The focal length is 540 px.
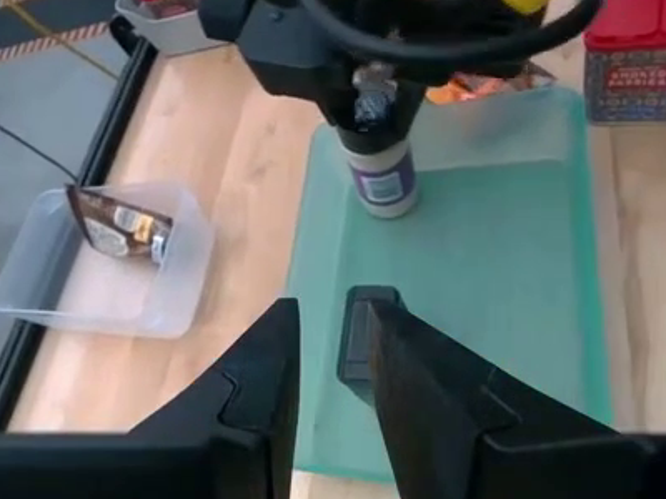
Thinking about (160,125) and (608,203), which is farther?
(160,125)

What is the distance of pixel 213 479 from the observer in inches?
1.54

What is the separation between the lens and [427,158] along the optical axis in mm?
437

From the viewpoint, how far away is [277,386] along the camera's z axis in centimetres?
7.0

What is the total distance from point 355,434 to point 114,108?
1.538 feet

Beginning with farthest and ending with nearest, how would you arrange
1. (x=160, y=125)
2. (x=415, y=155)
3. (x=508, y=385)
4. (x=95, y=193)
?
(x=160, y=125) > (x=95, y=193) > (x=415, y=155) > (x=508, y=385)

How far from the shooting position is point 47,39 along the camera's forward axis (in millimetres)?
2635

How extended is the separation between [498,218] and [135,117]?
434 millimetres

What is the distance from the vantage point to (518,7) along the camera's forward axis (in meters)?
0.256

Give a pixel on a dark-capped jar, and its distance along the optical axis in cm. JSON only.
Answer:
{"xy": [383, 178], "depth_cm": 38.7}

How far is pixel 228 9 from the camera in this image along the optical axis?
0.291m

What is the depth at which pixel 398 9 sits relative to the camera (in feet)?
0.873

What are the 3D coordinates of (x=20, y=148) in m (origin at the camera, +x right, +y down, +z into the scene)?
(-1.380, -0.445, 2.242)

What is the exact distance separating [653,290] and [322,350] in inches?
8.47

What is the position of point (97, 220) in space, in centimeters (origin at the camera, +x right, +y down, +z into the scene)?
(-22.0, -2.7, 48.4)

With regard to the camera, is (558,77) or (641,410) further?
(558,77)

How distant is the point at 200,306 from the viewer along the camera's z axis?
45.8 centimetres

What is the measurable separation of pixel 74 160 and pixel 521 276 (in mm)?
2084
